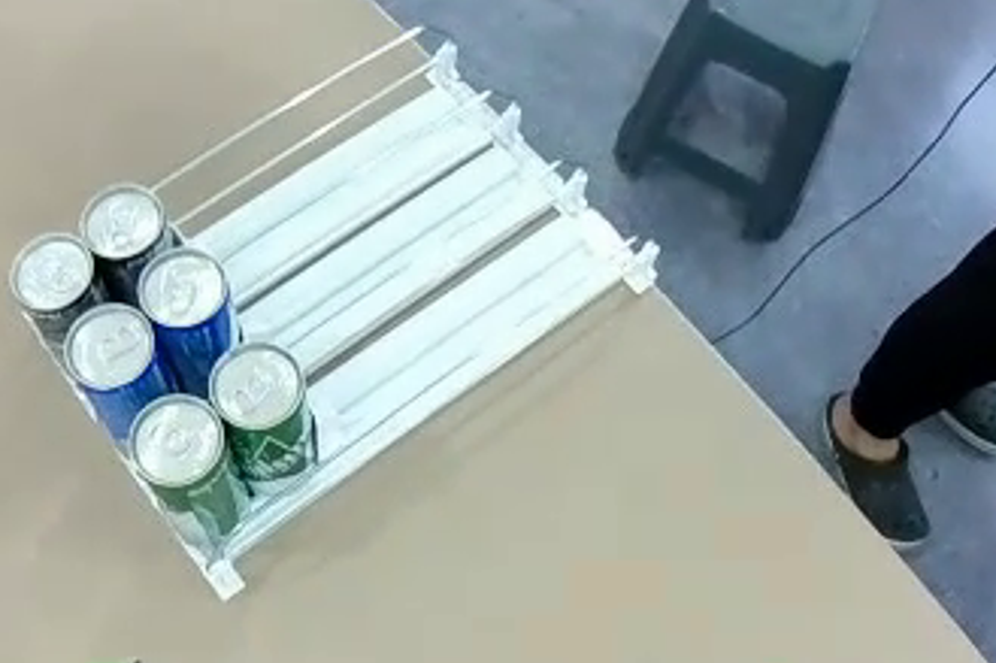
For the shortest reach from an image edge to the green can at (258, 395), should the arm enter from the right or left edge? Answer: left
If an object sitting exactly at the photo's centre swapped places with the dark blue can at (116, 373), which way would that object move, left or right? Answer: left
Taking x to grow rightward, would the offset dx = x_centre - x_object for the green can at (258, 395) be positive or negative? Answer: positive
